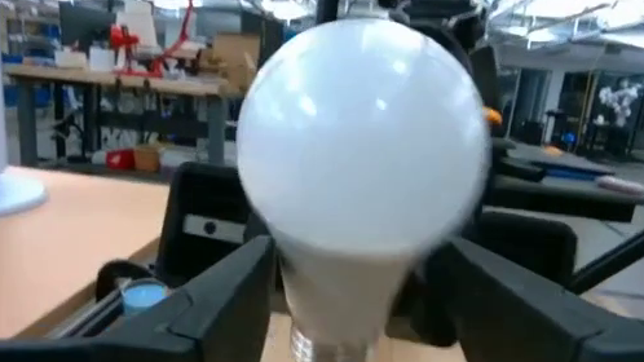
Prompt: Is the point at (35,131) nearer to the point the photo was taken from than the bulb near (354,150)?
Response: no

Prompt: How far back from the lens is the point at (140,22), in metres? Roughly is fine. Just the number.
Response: 2.50

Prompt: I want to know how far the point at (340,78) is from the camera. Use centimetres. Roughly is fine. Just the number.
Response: 8

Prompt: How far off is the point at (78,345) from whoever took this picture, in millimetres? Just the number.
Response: 34

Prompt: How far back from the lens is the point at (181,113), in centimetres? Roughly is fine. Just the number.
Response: 303

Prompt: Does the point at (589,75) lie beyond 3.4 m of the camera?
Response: yes

